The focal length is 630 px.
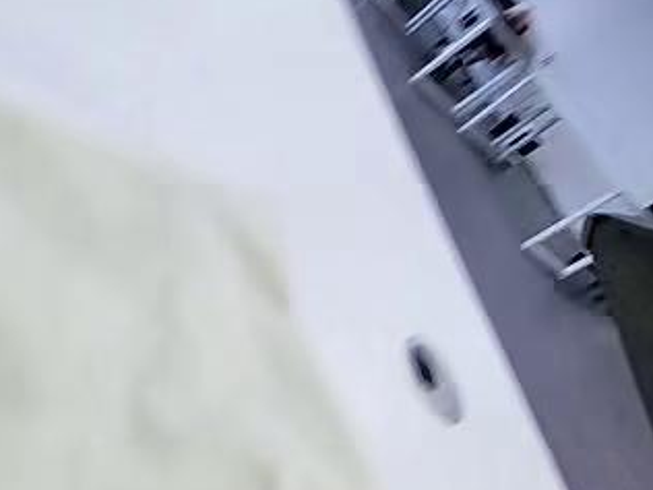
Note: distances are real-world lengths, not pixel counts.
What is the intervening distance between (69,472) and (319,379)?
0.482 ft

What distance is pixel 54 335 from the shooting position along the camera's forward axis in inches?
8.29

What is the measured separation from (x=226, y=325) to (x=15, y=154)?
11.5 centimetres

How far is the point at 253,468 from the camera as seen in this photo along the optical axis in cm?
25.1

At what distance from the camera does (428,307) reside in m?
0.481

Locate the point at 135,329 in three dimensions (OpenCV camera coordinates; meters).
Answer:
(-0.074, 0.032, 0.240)

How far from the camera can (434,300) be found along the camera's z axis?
497 millimetres

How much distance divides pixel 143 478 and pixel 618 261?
17.2 cm

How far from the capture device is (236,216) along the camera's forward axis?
0.340m

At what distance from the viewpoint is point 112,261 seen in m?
0.250

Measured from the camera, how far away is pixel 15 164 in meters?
0.236

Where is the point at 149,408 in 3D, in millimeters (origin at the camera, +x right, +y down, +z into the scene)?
(-63, 58, 226)

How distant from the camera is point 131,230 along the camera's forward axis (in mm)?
267

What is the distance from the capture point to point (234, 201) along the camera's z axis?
0.349 metres

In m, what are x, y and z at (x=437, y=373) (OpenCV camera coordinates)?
(0.072, 0.083, 0.428)

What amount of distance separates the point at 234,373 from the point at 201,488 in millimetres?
55

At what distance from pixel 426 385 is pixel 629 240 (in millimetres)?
330
